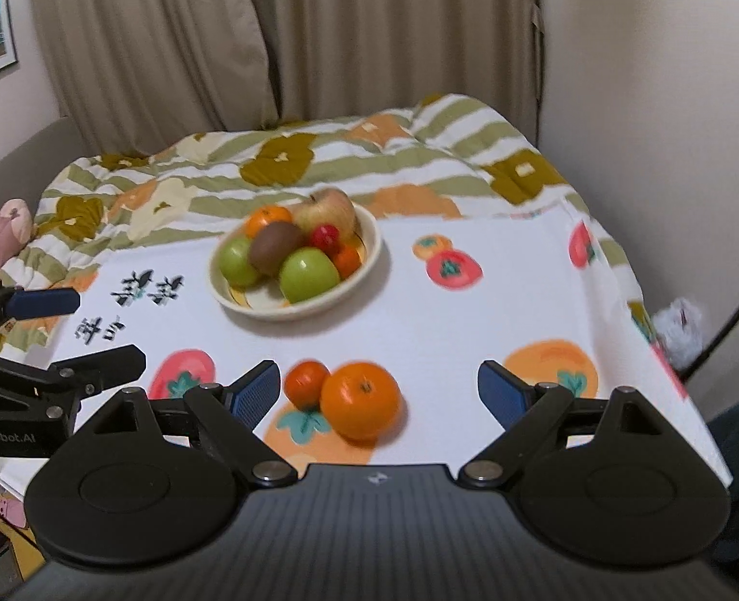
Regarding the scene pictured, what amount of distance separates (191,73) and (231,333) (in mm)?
1341

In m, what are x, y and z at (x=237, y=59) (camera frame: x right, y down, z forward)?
(-0.470, -0.831, 0.991)

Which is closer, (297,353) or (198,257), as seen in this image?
(297,353)

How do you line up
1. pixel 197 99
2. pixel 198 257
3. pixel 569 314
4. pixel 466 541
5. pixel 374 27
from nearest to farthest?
pixel 466 541, pixel 569 314, pixel 198 257, pixel 374 27, pixel 197 99

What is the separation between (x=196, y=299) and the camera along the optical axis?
15.23 inches

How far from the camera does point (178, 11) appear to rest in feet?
2.94

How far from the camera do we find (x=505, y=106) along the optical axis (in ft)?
4.10

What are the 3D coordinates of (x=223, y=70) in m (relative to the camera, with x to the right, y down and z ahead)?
(-0.539, -0.825, 1.038)

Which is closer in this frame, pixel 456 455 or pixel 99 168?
pixel 456 455

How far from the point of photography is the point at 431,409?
269 mm

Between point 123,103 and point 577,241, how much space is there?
1.76 metres

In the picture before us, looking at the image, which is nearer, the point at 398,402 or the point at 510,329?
the point at 398,402

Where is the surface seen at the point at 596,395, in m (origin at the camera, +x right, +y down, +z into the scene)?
(0.187, 0.082, 0.249)

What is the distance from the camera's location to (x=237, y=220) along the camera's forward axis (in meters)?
0.86

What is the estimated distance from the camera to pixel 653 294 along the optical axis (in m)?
0.71

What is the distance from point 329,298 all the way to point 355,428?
0.12m

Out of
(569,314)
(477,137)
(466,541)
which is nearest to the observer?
(466,541)

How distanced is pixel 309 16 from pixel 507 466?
1.43 meters

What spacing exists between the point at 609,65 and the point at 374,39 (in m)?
0.83

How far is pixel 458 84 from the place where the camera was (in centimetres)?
120.2

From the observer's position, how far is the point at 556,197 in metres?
0.68

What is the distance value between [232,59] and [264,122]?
11.19 inches

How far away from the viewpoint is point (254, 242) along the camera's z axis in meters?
0.34
